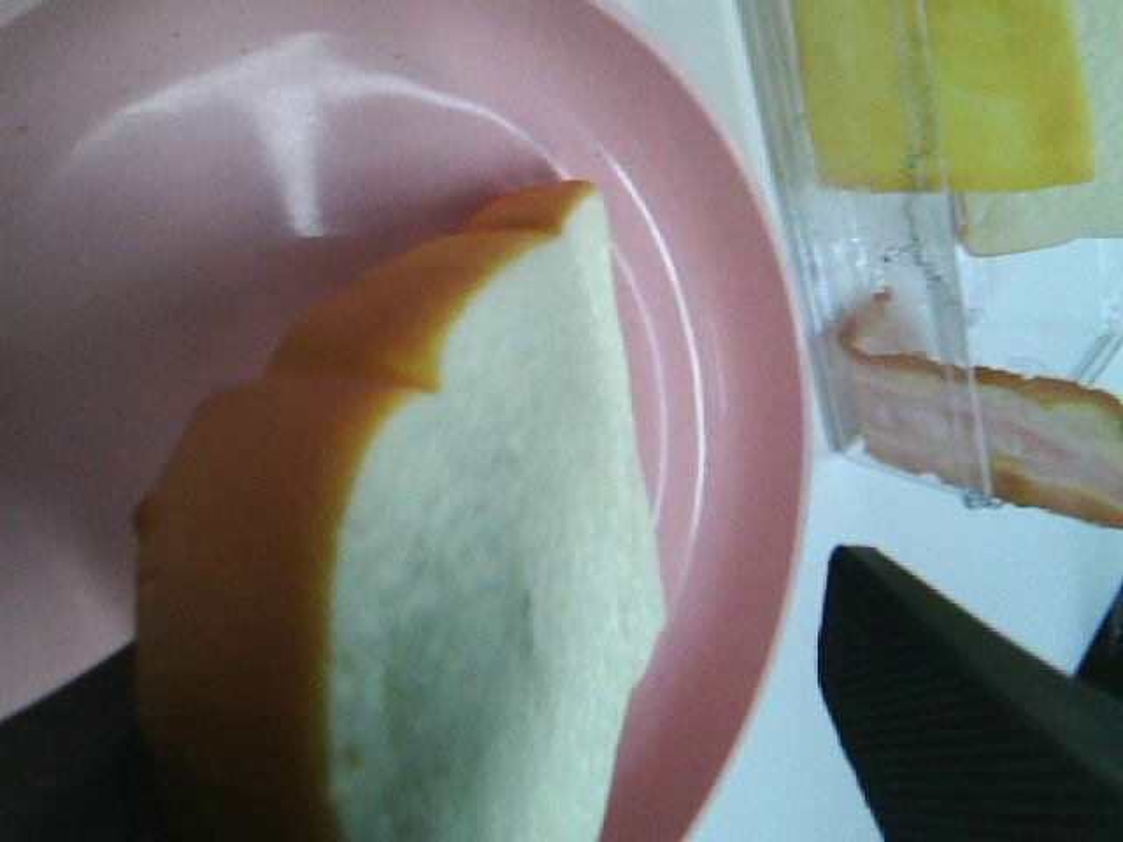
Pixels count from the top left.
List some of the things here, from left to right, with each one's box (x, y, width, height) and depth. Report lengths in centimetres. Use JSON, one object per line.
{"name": "pink plate", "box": [0, 0, 807, 842], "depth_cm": 14.0}
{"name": "clear plastic container", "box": [740, 0, 383, 517], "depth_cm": 25.0}
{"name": "yellow cheese slice", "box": [793, 0, 302, 191], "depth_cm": 22.0}
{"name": "bacon slice", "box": [837, 293, 286, 235], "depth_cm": 23.1}

